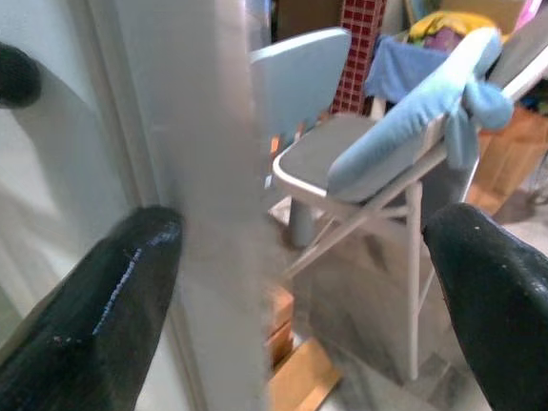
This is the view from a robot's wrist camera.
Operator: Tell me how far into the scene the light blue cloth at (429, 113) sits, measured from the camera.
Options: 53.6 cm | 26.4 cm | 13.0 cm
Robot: 53.6 cm
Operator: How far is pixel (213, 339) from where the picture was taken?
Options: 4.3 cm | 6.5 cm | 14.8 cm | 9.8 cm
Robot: 14.8 cm
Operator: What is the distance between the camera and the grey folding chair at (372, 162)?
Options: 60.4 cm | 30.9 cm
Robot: 60.4 cm
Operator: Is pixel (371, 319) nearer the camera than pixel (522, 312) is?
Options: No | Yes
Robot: No
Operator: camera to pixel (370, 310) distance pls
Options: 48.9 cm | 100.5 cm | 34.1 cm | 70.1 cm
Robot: 100.5 cm
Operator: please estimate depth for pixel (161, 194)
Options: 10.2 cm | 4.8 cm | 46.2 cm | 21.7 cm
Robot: 10.2 cm
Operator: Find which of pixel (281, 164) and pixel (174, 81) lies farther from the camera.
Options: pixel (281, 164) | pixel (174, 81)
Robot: pixel (281, 164)
